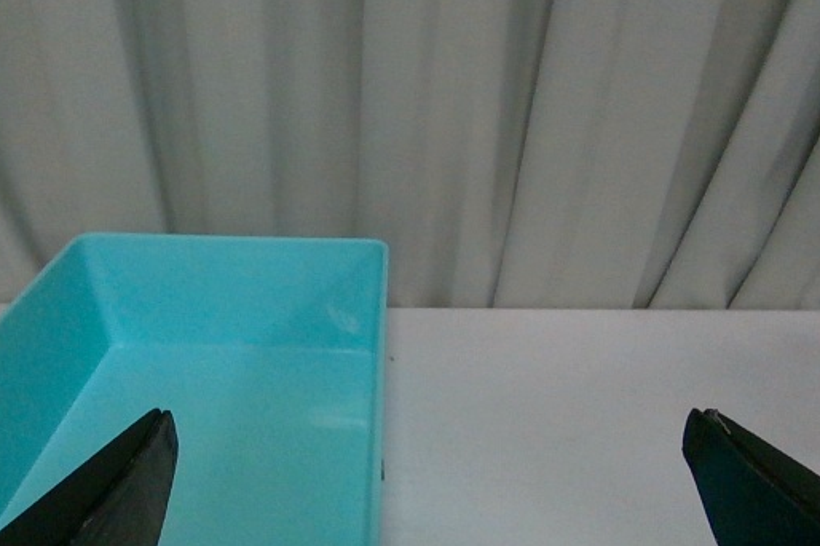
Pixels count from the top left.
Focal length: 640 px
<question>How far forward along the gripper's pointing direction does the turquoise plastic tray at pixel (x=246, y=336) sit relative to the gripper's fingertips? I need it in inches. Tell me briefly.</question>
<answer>About 14.0 inches, forward only.</answer>
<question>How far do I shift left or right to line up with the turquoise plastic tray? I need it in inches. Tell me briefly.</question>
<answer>Close to 4.2 inches left.</answer>
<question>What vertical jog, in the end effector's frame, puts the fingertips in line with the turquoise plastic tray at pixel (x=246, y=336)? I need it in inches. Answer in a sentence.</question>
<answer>It's 9.2 inches down in the gripper's frame.</answer>
